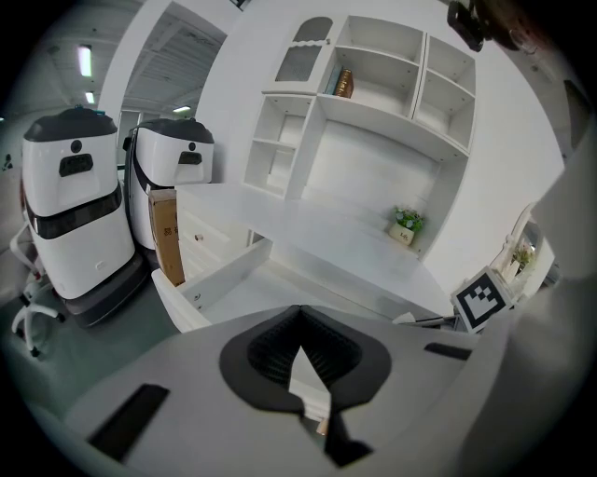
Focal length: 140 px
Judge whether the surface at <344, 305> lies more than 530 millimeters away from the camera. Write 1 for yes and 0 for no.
0
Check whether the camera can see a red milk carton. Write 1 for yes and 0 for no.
0
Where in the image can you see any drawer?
<228, 278>
